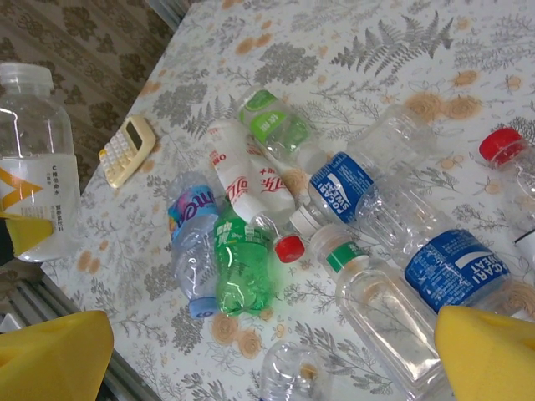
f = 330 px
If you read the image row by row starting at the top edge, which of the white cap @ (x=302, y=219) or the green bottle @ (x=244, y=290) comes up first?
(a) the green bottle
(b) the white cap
b
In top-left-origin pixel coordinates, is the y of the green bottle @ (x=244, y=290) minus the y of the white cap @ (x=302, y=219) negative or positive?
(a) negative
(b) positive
b
